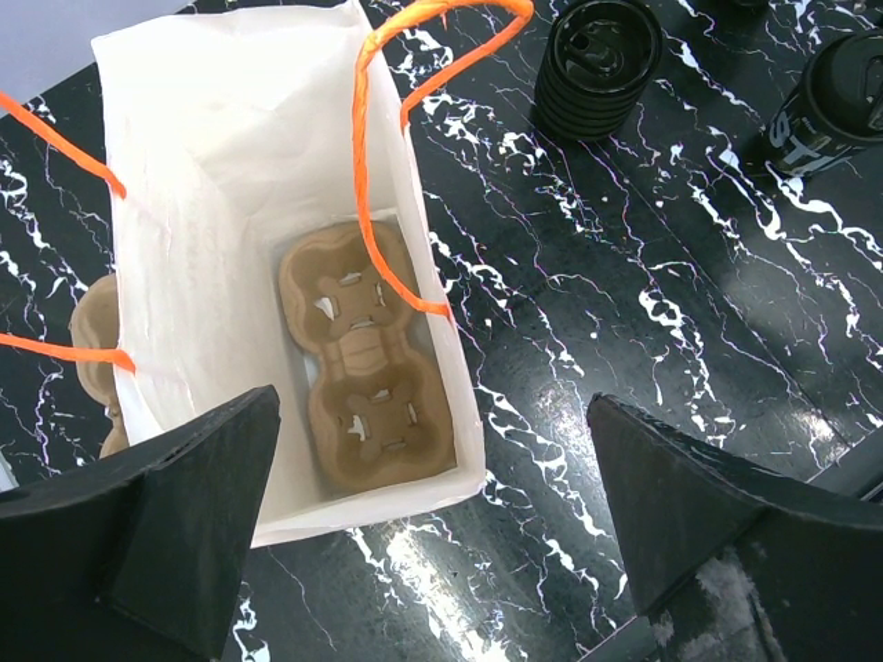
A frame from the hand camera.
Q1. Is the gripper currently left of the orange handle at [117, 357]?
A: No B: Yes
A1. A

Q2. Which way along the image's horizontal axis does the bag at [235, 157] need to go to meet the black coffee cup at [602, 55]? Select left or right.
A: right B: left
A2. A

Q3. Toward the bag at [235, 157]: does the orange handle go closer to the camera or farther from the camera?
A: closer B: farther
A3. B

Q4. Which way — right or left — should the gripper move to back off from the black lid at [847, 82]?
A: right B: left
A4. B

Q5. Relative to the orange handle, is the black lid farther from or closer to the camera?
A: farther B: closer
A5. A

